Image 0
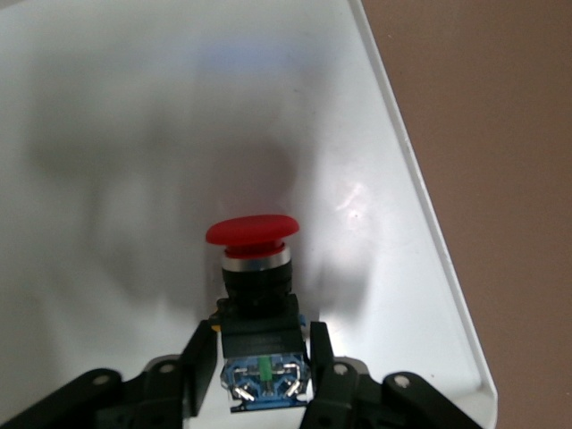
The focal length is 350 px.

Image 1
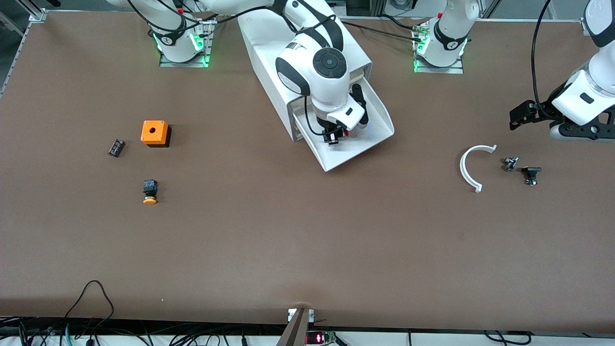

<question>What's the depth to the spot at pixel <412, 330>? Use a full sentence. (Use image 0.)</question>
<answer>The spot at pixel <412, 330> is at a depth of 0.175 m.</answer>
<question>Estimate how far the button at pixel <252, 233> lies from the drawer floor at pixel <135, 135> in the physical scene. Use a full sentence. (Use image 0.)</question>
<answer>The button at pixel <252, 233> lies at a distance from the drawer floor at pixel <135, 135> of about 0.079 m.</answer>
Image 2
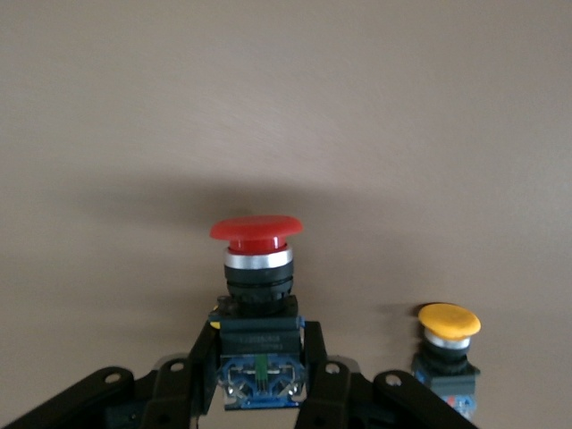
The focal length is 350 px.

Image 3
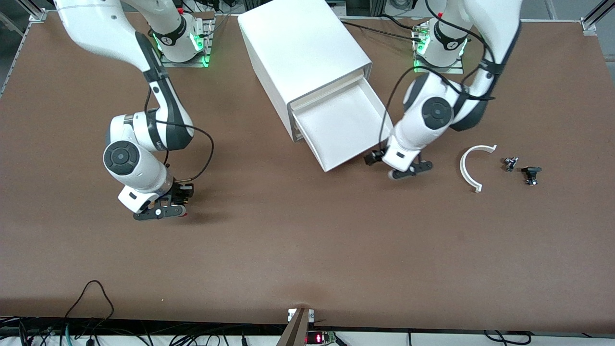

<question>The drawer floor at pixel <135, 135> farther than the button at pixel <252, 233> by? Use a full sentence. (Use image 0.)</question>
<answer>The drawer floor at pixel <135, 135> is more remote from the camera than the button at pixel <252, 233> by 0.027 m.</answer>
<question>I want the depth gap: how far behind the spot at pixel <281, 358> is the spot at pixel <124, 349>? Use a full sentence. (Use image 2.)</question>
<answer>The spot at pixel <124, 349> is more remote from the camera than the spot at pixel <281, 358> by 0.101 m.</answer>
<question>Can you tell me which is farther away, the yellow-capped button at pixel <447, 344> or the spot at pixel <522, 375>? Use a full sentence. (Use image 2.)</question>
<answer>Of the yellow-capped button at pixel <447, 344> and the spot at pixel <522, 375>, the more distant from the viewpoint is the spot at pixel <522, 375>.</answer>
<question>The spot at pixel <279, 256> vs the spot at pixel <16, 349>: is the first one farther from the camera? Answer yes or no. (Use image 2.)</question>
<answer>No</answer>
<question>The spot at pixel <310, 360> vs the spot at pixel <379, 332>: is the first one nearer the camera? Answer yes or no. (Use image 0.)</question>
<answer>Yes</answer>
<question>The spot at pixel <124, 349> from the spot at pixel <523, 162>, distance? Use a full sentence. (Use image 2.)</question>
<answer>The spot at pixel <124, 349> and the spot at pixel <523, 162> sit about 0.308 m from each other.</answer>
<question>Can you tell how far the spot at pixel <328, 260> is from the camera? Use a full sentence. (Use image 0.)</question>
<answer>The estimated depth of the spot at pixel <328, 260> from the camera is 0.170 m.</answer>
